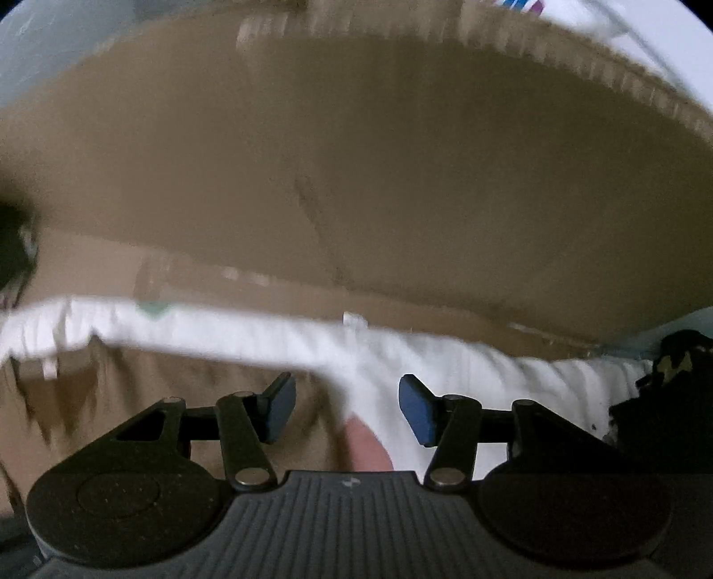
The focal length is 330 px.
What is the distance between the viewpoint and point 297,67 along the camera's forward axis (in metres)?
0.091

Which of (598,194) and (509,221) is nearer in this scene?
(598,194)

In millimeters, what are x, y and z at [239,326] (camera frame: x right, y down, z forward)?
(-89, 19, 248)

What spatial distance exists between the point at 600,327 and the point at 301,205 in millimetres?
216

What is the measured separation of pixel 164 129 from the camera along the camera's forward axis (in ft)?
0.471

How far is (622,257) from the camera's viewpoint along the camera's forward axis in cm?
11.6

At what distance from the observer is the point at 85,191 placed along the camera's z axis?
0.228 meters

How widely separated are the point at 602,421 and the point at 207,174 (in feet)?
1.047

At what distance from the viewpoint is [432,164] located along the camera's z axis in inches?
4.48

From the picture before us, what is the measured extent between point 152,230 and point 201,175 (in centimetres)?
13.3

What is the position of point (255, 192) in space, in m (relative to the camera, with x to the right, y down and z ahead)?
(-0.055, -0.062, 0.175)

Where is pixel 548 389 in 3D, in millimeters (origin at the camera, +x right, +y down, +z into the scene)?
(138, 62, 198)

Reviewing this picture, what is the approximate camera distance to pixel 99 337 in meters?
0.242

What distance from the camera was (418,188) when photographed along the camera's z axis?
13.1cm

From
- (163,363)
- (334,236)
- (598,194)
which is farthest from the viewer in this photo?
(163,363)

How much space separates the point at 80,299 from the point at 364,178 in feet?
1.157

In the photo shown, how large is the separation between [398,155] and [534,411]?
0.324 ft

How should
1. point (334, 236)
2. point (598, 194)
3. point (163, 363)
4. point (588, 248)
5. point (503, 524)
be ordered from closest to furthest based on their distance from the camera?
point (503, 524), point (598, 194), point (588, 248), point (334, 236), point (163, 363)

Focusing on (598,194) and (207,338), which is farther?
(207,338)

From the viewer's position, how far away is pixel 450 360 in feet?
0.706

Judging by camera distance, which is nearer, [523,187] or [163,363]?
[523,187]

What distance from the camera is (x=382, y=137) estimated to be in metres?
0.109

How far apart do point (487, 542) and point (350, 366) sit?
18.6cm
